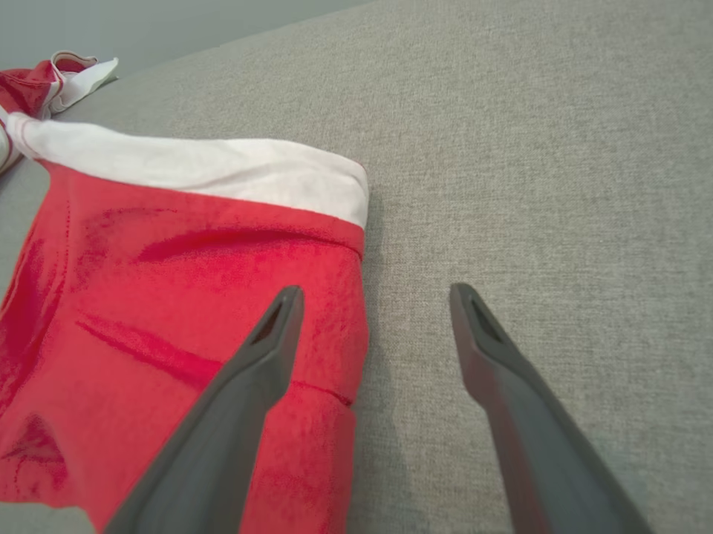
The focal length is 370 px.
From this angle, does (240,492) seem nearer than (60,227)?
Yes

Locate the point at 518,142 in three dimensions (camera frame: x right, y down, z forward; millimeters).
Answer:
(76, -59, 170)

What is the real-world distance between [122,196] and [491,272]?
144 millimetres

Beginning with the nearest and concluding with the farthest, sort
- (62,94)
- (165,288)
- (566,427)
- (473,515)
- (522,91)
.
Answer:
(566,427), (473,515), (165,288), (522,91), (62,94)

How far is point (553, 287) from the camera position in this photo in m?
0.139

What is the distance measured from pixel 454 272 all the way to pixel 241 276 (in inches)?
3.43

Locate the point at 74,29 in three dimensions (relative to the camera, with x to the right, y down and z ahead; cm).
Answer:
(-51.9, -43.9, 64.5)

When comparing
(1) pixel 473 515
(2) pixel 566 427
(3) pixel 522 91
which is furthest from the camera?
(3) pixel 522 91

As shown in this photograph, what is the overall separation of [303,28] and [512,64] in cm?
18.5

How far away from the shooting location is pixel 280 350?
85 millimetres

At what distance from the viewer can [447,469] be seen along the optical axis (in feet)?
0.426

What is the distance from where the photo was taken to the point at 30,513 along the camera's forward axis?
0.640ft

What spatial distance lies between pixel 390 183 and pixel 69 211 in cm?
13.8

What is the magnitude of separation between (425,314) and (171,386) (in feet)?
0.334

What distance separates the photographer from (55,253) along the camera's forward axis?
15.2 centimetres

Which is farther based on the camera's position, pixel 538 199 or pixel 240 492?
pixel 538 199

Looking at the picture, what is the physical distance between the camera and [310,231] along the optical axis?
0.141m

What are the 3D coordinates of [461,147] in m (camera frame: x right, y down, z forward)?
(0.052, -0.059, 0.179)

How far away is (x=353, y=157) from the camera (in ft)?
0.656

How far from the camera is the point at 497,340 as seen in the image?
3.36 inches

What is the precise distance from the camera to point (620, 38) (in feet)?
0.585

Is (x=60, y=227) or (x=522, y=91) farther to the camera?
(x=522, y=91)
